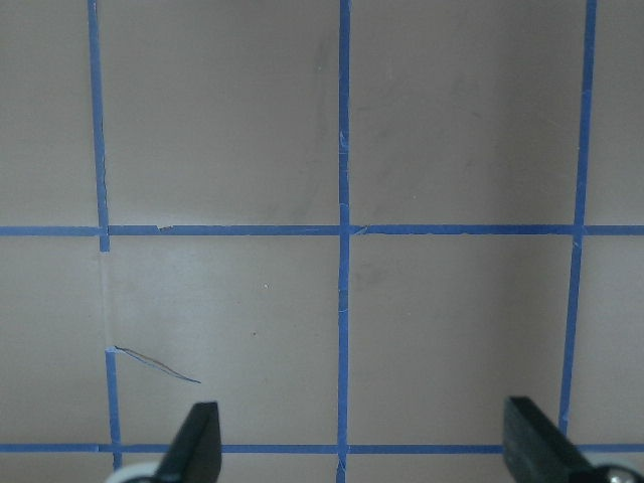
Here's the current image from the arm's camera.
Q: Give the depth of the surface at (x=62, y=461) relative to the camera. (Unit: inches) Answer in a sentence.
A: The range from the camera to the surface at (x=62, y=461) is 20.0 in.
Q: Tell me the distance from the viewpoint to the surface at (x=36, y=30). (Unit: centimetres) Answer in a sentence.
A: The estimated depth of the surface at (x=36, y=30) from the camera is 44.8 cm.
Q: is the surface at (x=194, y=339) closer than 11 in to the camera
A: no
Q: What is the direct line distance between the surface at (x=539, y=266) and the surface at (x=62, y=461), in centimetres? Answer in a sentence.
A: The distance separating the surface at (x=539, y=266) and the surface at (x=62, y=461) is roughly 55.4 cm.
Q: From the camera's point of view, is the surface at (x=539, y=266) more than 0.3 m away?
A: yes
